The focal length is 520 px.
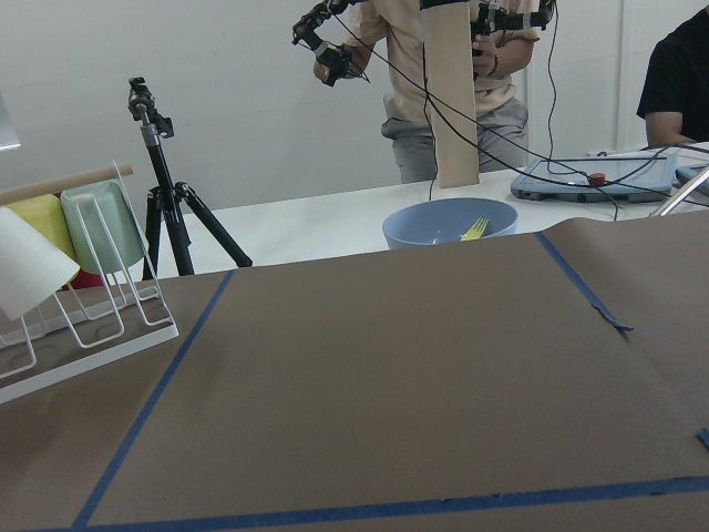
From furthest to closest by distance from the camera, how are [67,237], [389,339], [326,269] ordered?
[326,269]
[67,237]
[389,339]

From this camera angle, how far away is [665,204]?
2.796ft

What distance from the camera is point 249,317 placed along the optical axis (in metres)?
0.555

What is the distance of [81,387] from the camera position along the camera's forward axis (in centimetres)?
47.9

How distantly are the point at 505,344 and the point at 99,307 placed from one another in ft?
1.540

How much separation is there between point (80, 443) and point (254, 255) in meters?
0.627

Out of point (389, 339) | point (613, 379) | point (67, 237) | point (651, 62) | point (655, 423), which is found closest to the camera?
point (655, 423)

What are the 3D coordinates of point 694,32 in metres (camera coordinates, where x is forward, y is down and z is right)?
(1.456, -0.673, 0.966)

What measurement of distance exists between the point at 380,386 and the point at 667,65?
1565mm

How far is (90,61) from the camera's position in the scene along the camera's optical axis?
7.541 feet

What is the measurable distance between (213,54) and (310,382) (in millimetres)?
2215

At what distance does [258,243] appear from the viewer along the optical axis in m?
1.071

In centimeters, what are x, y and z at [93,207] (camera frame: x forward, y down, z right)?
(50.7, -6.0, -25.7)

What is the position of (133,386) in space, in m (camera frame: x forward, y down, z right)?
(0.468, 0.106, -0.201)

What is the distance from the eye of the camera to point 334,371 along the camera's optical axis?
442mm

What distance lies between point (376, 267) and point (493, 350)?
0.224m

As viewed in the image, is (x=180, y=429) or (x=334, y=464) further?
(x=180, y=429)

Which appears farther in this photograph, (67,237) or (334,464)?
(67,237)

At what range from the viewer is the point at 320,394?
41.6cm

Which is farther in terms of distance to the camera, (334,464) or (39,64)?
(39,64)

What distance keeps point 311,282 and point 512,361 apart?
274mm

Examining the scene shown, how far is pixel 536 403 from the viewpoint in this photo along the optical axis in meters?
0.368

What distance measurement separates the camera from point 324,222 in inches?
44.43
